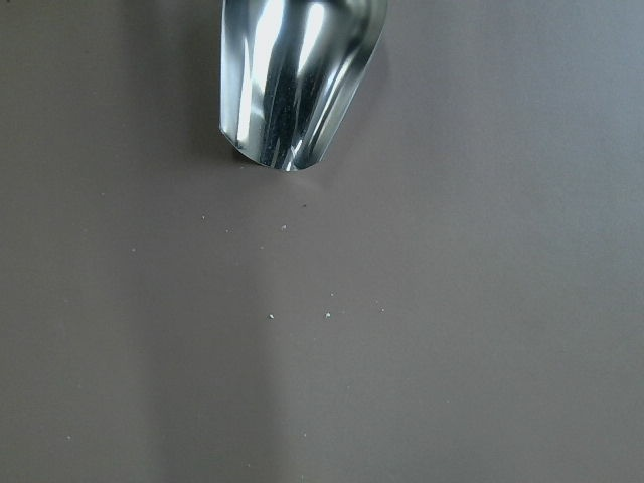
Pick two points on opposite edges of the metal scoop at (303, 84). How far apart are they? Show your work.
Real size ~ 8.5 cm
Edge pixels: (222, 83), (358, 85)
Apparent size = sqrt((358 - 222)**2 + (85 - 83)**2) = 136 px
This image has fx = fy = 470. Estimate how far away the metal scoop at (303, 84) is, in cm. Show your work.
Depth = focal length * real size / apparent size = 470 * 8.5 / 136 = 29.4 cm
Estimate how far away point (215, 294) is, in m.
0.328
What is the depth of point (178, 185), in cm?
32.4
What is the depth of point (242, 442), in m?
0.334
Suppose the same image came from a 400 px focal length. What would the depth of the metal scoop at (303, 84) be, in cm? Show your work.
Depth = focal length * real size / apparent size = 400 * 8.5 / 136 = 25.0 cm
